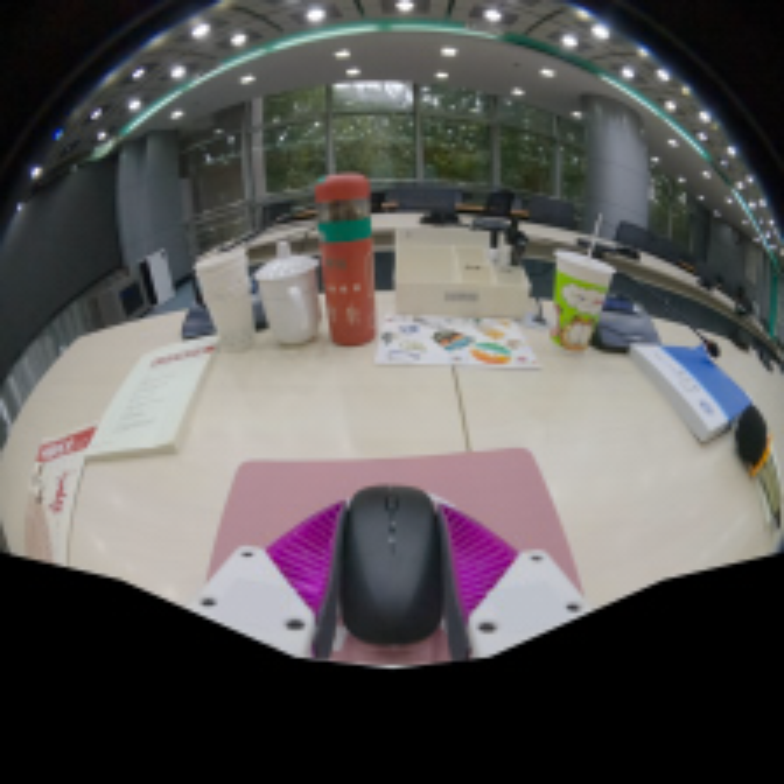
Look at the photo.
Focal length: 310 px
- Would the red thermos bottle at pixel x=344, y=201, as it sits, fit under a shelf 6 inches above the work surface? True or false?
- false
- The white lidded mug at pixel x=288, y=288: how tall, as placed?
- 4.7 inches
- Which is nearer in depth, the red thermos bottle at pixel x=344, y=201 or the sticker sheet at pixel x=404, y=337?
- the red thermos bottle
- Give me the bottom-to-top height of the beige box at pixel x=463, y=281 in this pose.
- 3.4 inches
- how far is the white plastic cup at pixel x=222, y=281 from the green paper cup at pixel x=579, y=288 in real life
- 18.3 inches
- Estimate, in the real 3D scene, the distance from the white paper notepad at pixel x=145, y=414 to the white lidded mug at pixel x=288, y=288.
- 9.6 inches
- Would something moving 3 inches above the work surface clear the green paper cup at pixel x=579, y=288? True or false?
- false
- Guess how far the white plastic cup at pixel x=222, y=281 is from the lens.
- 13.5 inches
